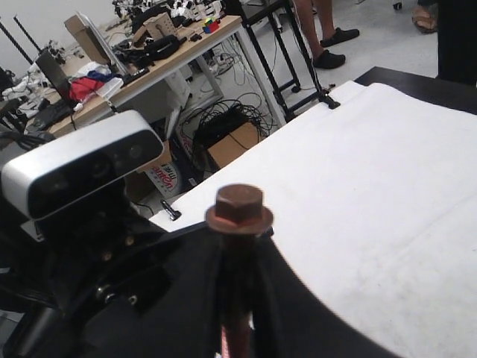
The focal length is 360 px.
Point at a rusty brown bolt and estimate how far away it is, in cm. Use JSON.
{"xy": [239, 212], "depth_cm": 10.5}
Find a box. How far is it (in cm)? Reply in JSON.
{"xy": [224, 152], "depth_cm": 199.1}
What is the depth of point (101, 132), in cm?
18.6
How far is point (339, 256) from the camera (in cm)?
48.6
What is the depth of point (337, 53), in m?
2.73
